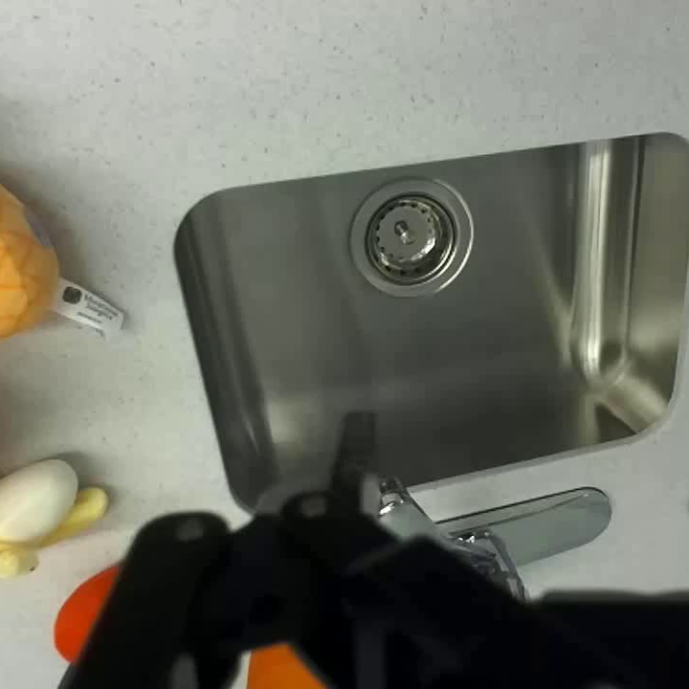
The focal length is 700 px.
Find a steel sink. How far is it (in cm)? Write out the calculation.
Pixel: (425, 345)
Opposite edges: (197, 357), (687, 289)
Apparent size = sqrt((687 - 197)^2 + (357 - 289)^2) = 495 px
True size: about 37.3 cm
Distance = focal length * true size / apparent size = 700 * 37.3 / 495 = 52.7 cm
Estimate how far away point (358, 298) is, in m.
0.53
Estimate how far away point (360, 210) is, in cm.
50.3
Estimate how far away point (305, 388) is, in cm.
54.6
